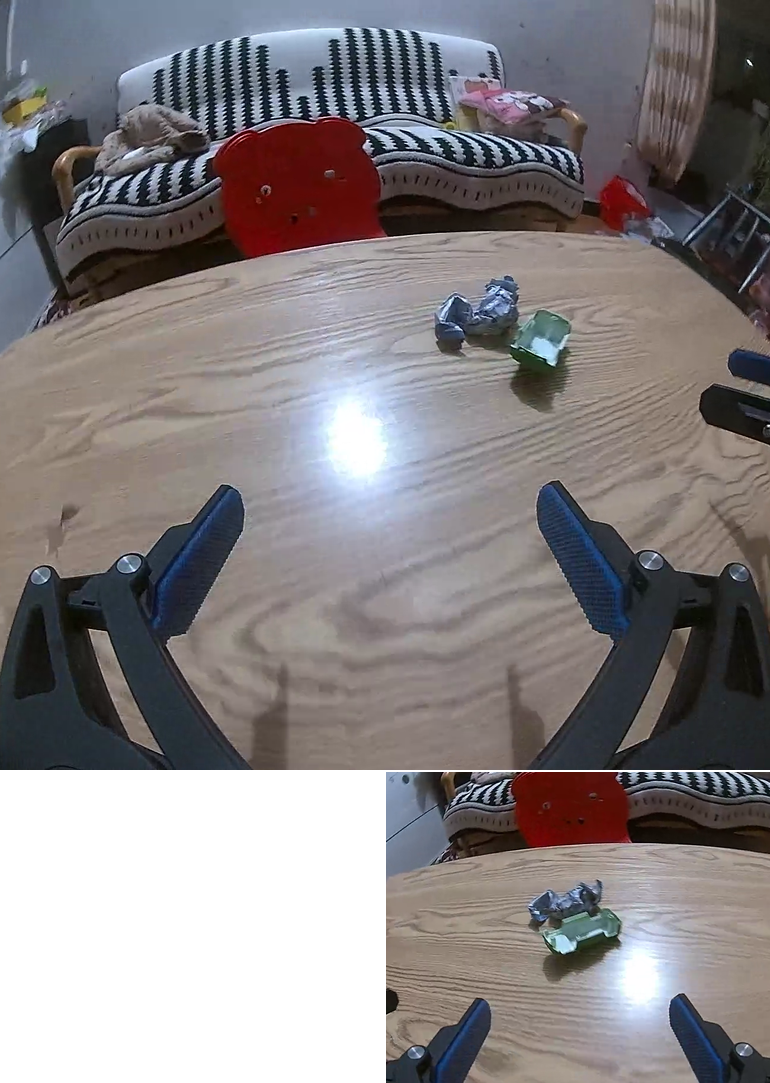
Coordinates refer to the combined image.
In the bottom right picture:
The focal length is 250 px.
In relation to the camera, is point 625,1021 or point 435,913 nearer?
point 625,1021

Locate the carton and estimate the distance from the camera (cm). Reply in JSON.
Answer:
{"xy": [582, 937], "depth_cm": 24.4}

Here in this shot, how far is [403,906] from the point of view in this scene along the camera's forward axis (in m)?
0.404

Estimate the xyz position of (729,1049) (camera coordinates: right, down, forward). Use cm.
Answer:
(5.3, 4.3, 6.9)

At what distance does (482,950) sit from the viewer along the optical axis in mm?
284

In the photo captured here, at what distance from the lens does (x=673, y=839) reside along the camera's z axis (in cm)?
88.1

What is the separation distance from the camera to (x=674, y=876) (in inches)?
13.29

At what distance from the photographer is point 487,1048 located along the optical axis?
195 millimetres

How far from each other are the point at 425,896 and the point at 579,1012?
380 millimetres

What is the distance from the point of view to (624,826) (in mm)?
709

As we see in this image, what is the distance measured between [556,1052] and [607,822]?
68.3cm

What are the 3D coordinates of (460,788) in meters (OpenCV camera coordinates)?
(-0.610, -0.727, 1.052)

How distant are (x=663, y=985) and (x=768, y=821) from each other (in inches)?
37.26

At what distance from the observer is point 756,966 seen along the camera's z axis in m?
0.210

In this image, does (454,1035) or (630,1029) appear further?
(630,1029)

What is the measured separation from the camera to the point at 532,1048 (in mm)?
192

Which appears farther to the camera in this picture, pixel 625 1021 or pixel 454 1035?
pixel 625 1021

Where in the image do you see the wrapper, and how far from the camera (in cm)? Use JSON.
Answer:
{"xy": [566, 903], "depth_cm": 27.5}

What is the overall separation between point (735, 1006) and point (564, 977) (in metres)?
0.166
